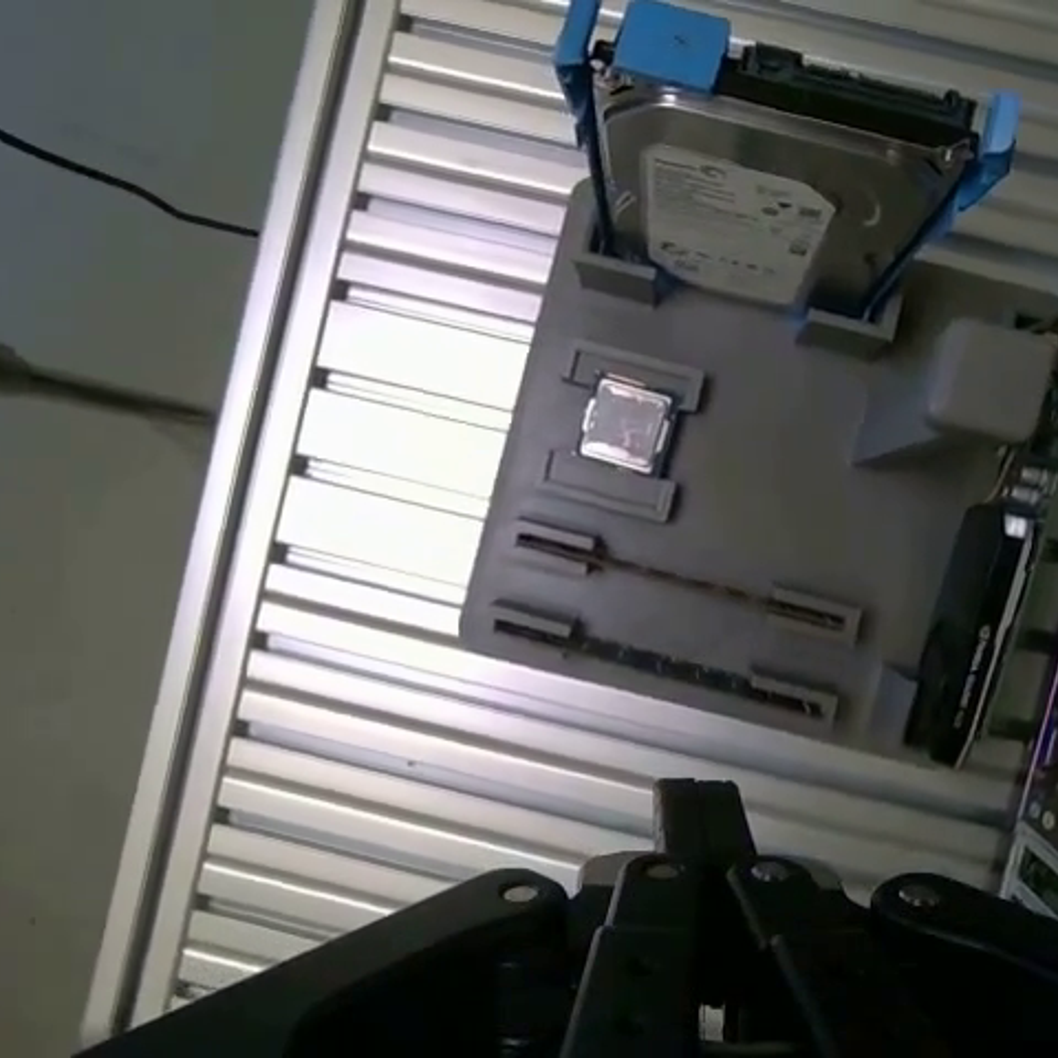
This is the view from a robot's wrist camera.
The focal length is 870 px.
- If a level laser beam moves downward across the image from its top, which of the hard drive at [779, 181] or the processor chip at [627, 419] does it cross first?
Options: the hard drive | the processor chip
- the hard drive
- With x increasing rightward, is the step dx from the hard drive to the image centre positive?
Options: no | yes
- no
- Would the hard drive sit on the left once the photo is rotated through 180 degrees?
Options: no | yes
- yes
- When handing tools across in bottom-to-top image order, which of the hard drive or the processor chip at [627, 419] passes over first?
Options: the processor chip | the hard drive
- the processor chip
- Which way, left or right, should you tell someone standing in front of the camera and facing it to turn so the grey parts holder at [750, 583] is straight ahead?
Options: left | right
- left
